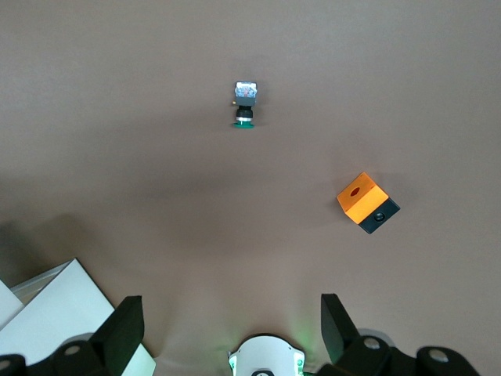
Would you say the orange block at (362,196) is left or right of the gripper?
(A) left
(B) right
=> B
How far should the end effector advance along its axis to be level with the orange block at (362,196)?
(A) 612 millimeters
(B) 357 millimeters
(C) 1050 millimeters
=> B
